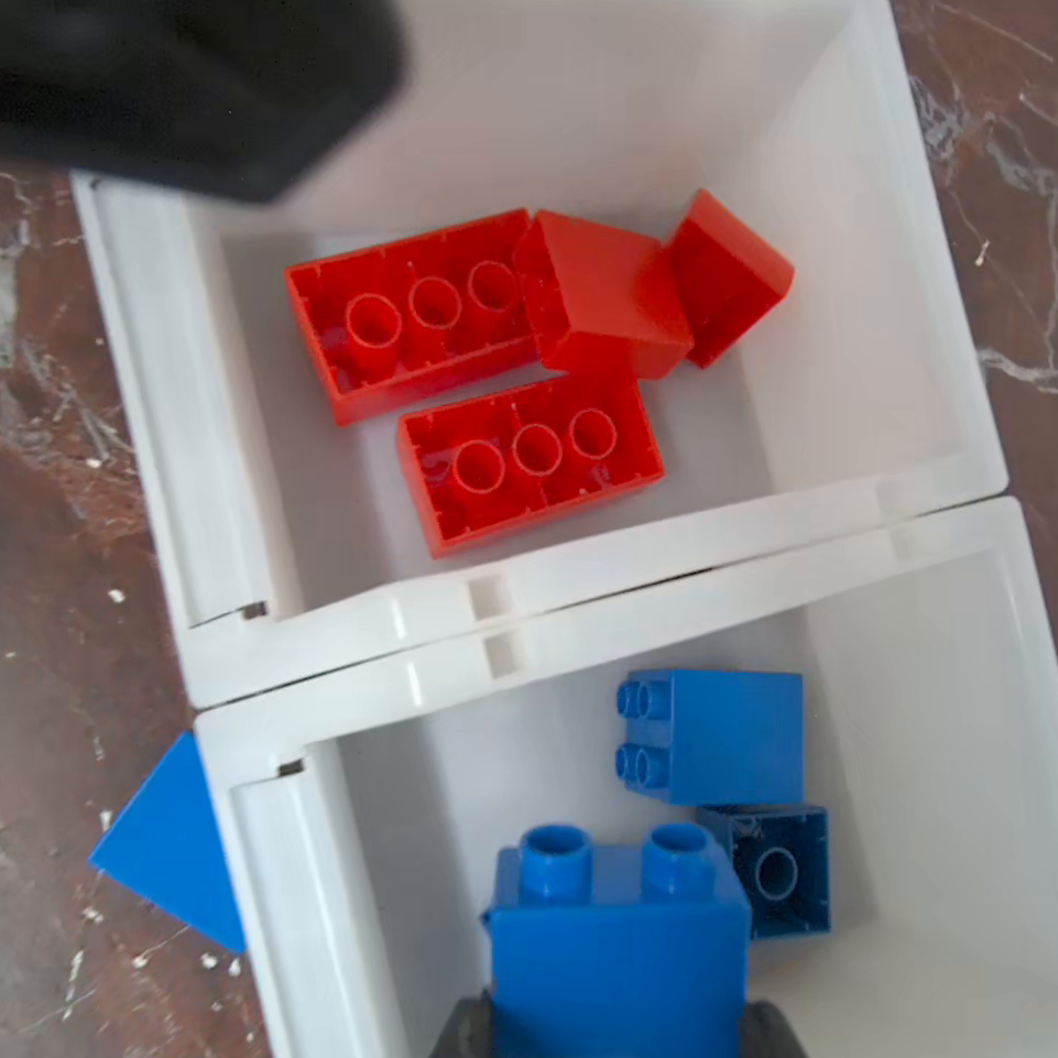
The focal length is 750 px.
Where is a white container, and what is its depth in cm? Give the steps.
Pixel: (622, 78)
Opposite edges: (120, 382), (926, 164)
Size in the image = sqrt((926 - 120)^2 + (382 - 164)^2) = 835 px
Physical size: about 18.4 cm
Distance from the camera = focal length * physical size / size in the image = 750 * 18.4 / 835 = 16.5 cm
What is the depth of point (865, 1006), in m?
0.19
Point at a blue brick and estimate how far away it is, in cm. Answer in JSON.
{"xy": [776, 840], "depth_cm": 20.9}
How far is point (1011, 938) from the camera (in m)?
0.19
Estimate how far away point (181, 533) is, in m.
0.15
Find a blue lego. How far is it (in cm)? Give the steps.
Pixel: (622, 927)
Opposite edges: (494, 1012), (743, 1004)
Size in the image = sqrt((743 - 494)^2 + (1012 - 1004)^2) = 249 px
Physical size: about 3.0 cm
Distance from the camera = focal length * physical size / size in the image = 750 * 3.0 / 249 = 9.0 cm
